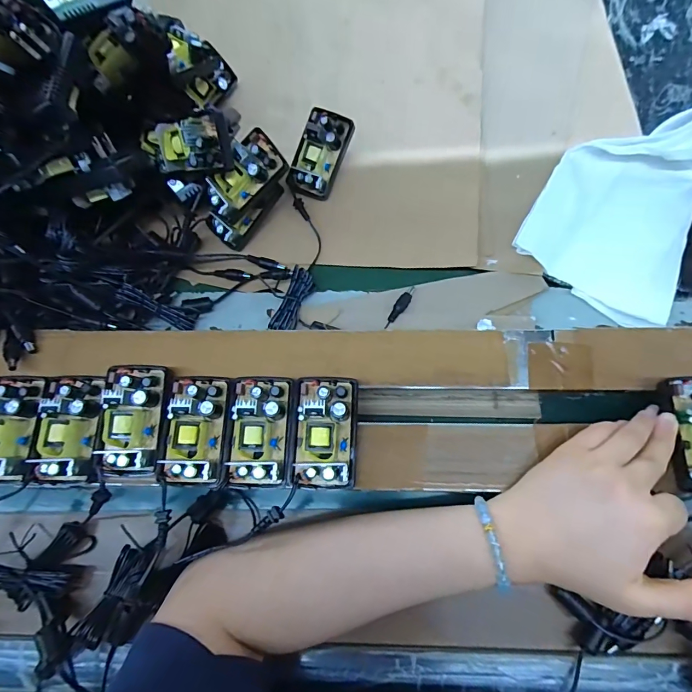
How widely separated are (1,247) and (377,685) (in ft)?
1.50

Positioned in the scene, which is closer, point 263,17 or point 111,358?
point 111,358

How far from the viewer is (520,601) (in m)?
0.34

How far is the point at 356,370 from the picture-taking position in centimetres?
31.6

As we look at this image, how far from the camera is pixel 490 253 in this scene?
0.39m

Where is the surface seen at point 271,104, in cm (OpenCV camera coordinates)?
(-8.4, -27.3, 46.3)

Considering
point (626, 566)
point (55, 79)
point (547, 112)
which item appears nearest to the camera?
point (626, 566)

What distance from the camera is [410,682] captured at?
28.1 cm

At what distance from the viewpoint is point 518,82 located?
0.44m

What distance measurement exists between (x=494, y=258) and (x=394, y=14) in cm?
33.4

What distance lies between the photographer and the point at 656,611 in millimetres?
216

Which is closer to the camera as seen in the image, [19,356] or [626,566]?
[626,566]

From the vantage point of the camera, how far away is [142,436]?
0.30 metres

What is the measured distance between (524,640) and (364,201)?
43.2cm

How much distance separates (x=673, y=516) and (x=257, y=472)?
0.865 feet

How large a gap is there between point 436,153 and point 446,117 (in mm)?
44

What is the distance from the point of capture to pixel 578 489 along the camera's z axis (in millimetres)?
247

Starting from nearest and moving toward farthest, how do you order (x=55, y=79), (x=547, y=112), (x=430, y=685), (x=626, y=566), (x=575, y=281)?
(x=626, y=566), (x=430, y=685), (x=55, y=79), (x=575, y=281), (x=547, y=112)

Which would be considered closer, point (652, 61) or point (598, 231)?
point (598, 231)

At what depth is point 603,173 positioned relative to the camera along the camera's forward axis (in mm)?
393

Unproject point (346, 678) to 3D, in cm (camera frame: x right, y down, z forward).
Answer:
(0.0, 24.1, 28.2)

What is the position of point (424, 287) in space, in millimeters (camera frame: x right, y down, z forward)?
(76, -56, 382)

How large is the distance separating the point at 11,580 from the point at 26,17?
459mm
